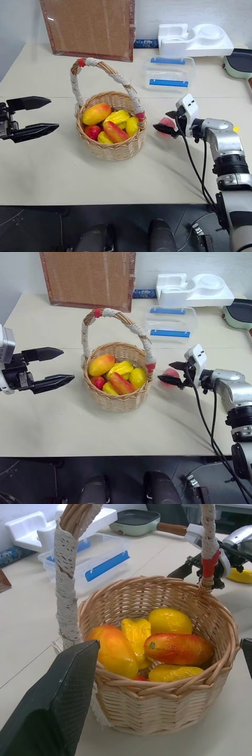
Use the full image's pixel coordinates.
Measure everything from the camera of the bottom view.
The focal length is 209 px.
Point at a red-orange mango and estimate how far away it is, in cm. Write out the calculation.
Pixel: (178, 648)
Endpoints: (178, 664), (179, 633)
Size in pixels = sqrt((179 - 178)**2 + (664 - 633)**2) = 31 px
Actual size ~ 3.9 cm
Distance = focal length * actual size / size in pixels = 209 * 3.9 / 31 = 26.3 cm
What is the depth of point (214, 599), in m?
0.274
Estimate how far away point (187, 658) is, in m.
0.256
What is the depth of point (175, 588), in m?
0.314
